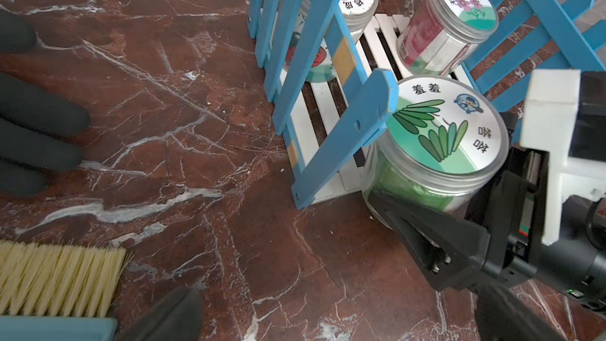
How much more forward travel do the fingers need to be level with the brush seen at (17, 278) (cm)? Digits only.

5.7

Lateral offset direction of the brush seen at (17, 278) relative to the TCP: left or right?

left

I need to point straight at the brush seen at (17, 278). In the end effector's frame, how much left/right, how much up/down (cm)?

19.3 to the left, 6.1 down

